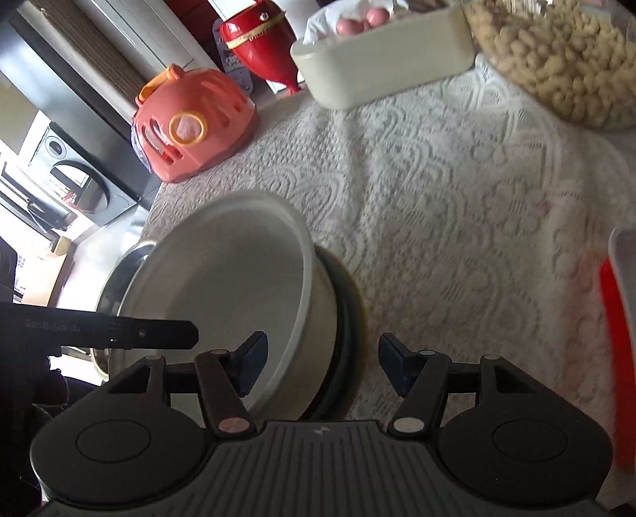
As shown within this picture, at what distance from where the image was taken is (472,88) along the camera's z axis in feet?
0.948

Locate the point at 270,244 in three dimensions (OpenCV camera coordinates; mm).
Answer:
(-30, -14, 173)

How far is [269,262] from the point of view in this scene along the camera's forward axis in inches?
6.99

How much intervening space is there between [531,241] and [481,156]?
105mm

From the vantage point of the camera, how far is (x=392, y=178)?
276 mm

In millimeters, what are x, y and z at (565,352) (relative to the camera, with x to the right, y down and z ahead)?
(164, 56, 143)

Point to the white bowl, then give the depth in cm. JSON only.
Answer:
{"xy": [222, 285], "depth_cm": 18.0}

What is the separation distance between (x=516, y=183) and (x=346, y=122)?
0.228m

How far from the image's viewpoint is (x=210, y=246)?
0.562 ft

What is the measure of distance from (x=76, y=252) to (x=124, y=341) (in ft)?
8.976

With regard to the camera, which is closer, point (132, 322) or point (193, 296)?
point (132, 322)

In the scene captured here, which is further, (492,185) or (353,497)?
(492,185)

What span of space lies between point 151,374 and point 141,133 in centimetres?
45.1

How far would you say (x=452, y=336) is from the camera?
191mm

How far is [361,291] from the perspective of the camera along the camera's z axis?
0.237 metres

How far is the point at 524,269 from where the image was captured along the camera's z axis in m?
0.185

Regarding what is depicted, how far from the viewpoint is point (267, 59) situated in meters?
0.942

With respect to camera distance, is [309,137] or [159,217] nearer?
[309,137]

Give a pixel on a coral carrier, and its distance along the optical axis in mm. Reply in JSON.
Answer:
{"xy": [191, 126], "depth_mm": 368}
